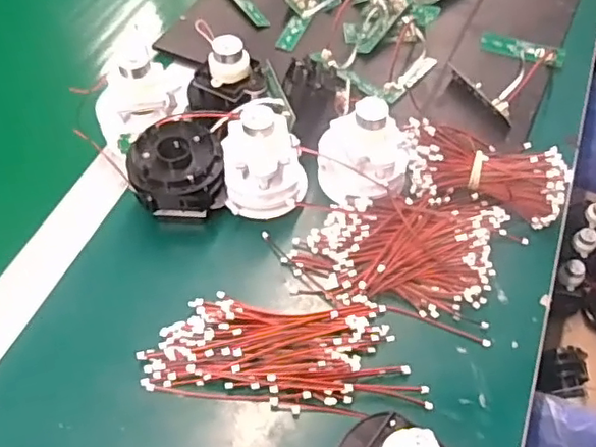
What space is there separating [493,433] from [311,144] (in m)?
0.254

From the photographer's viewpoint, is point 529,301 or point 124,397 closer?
point 124,397

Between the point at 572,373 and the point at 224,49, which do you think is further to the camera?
the point at 572,373

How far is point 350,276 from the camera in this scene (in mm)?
444

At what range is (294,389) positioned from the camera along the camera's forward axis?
394 mm

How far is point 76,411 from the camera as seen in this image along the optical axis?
0.389m

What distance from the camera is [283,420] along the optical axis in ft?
1.276

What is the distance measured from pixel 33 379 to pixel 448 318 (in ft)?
0.944

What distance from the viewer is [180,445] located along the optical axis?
1.249 feet

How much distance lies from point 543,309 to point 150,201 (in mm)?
303

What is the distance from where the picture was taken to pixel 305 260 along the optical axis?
46.2 centimetres

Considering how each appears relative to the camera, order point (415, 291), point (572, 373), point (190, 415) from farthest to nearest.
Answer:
point (572, 373)
point (415, 291)
point (190, 415)

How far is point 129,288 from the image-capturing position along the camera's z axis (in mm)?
453

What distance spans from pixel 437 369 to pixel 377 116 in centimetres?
18.6

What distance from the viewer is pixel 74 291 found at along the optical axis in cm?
44.8

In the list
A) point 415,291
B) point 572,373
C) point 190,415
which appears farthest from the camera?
point 572,373

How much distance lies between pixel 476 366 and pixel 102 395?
254mm

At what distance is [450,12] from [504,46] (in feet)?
0.270

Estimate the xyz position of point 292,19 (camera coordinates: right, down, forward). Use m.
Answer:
(-0.005, -0.206, 0.633)

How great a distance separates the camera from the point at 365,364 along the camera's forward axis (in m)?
0.414

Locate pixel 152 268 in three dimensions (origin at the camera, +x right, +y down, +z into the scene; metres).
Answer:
(-0.110, 0.035, 0.463)

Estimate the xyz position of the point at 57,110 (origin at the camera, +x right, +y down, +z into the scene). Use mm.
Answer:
(-301, -140, 784)

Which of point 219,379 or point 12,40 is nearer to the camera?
point 219,379
